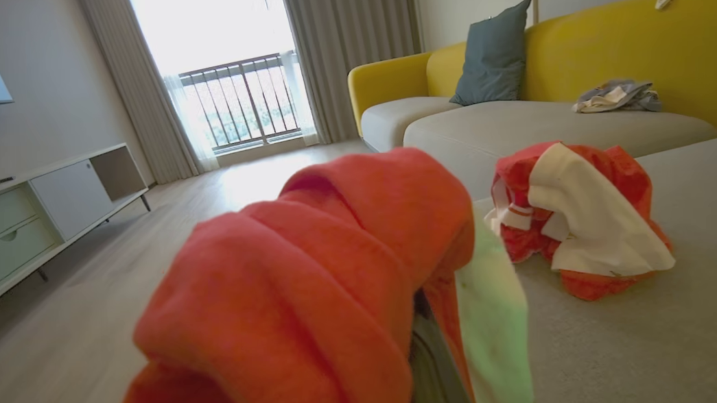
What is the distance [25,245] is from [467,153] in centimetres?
180.6

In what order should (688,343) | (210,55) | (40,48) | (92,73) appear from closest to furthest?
(688,343) → (40,48) → (92,73) → (210,55)

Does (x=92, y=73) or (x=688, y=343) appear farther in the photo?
(x=92, y=73)

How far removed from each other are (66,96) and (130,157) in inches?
28.04

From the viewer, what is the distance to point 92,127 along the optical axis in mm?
2728

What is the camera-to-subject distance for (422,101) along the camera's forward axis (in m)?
2.076

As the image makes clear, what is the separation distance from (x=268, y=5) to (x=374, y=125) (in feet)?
6.785

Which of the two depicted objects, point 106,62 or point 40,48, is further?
point 106,62

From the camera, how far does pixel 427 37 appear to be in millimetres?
3348

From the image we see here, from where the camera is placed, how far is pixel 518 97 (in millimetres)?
1538

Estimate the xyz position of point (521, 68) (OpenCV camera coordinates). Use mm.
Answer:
(734, -597, 1502)

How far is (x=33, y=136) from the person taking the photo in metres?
2.124

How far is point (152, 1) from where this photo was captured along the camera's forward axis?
3.281 m

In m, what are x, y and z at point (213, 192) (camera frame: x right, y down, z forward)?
(-1.097, -0.066, 2.681)

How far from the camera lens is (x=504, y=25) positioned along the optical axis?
4.977 feet

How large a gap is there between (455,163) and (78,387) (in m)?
1.258

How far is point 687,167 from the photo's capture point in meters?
0.500

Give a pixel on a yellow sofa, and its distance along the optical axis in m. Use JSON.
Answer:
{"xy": [630, 42], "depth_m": 0.993}

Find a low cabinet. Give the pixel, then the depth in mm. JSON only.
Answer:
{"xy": [27, 205], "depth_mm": 1534}
